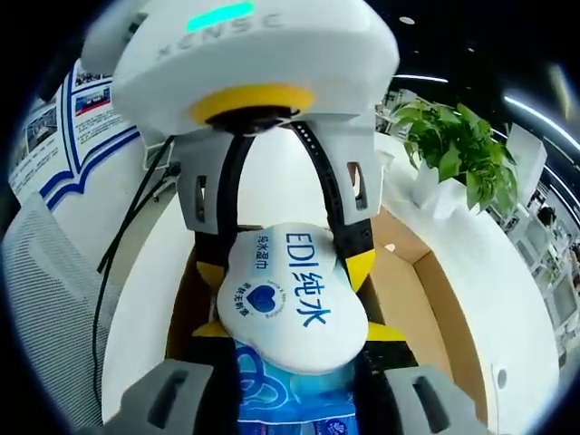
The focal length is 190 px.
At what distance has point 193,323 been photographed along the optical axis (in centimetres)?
13.1

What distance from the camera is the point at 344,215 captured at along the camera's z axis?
9.7 centimetres

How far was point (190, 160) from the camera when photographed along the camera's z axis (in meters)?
0.08

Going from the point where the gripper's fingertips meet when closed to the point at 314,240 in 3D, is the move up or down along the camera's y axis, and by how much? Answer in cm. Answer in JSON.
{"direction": "up", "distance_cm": 5.1}

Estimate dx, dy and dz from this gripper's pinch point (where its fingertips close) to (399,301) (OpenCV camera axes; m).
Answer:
(0.083, 0.009, 0.027)

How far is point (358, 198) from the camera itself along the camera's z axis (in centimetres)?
9.7

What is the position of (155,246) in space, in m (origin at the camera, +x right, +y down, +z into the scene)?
(-0.236, 0.023, 0.249)

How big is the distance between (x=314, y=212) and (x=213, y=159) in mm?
290

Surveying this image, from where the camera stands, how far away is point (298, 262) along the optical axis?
102mm

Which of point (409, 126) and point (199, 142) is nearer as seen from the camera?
point (199, 142)

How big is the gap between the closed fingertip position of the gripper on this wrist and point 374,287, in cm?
5.3

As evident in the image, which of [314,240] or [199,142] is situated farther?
[314,240]

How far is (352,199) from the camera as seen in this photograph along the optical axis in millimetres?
93

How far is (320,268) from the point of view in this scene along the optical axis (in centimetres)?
10.0

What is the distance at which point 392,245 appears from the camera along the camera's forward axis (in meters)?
0.22

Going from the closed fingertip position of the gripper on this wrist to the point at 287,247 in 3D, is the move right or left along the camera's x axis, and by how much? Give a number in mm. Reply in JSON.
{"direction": "left", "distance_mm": 18}

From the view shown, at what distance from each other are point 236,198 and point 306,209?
0.27m

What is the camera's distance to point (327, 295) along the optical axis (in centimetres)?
8.8

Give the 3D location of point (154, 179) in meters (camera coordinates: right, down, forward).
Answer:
(-1.549, -0.569, 1.559)

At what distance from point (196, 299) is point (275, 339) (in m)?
0.11

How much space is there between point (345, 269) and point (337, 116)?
88 mm

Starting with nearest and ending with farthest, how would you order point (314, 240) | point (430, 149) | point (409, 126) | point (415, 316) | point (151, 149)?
point (314, 240) < point (415, 316) < point (430, 149) < point (409, 126) < point (151, 149)

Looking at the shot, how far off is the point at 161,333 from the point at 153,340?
15 millimetres

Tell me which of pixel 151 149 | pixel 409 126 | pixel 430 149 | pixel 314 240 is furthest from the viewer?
pixel 151 149

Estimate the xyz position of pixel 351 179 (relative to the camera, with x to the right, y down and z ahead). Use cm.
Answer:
(2.6, -2.6, 8.9)

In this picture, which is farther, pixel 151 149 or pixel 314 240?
pixel 151 149
